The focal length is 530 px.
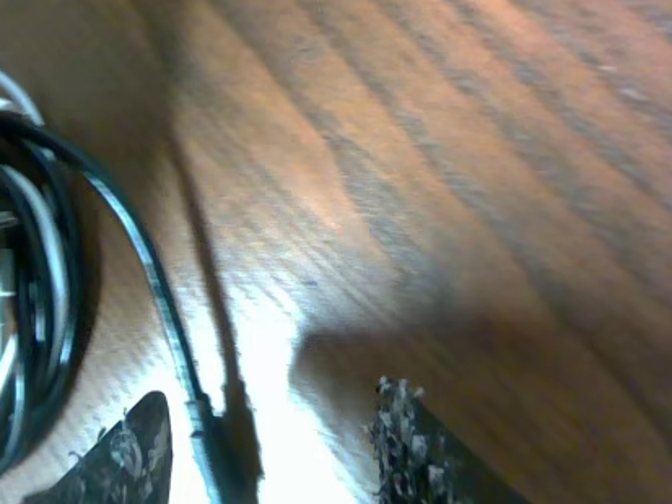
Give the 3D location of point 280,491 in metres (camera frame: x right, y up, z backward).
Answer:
(-0.013, -0.055, -0.119)

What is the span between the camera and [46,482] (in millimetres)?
134

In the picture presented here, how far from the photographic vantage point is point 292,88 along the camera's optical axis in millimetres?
125

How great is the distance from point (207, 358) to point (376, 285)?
45 millimetres

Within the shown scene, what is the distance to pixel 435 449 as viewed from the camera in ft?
0.238

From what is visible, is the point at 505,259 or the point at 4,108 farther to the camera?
the point at 4,108

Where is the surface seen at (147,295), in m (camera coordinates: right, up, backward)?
(-0.048, -0.011, -0.131)

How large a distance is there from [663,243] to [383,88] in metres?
0.062

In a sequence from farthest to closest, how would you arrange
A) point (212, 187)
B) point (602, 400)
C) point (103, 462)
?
point (212, 187)
point (602, 400)
point (103, 462)

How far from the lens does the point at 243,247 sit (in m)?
0.125

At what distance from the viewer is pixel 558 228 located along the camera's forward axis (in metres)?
0.110

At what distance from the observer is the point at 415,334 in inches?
4.52

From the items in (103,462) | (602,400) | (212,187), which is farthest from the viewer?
(212,187)

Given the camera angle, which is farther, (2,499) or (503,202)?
(2,499)

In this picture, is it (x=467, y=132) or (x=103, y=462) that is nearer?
(x=103, y=462)

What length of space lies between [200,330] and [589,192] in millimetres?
89

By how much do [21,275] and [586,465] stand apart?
13.7cm

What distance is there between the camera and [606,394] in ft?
0.348

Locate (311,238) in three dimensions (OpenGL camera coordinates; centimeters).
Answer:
(-0.6, 0.3, -12.2)

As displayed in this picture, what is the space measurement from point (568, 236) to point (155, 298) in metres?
0.091

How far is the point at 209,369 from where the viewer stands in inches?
4.93

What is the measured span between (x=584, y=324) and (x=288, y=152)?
71 mm

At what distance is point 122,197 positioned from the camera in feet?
0.424
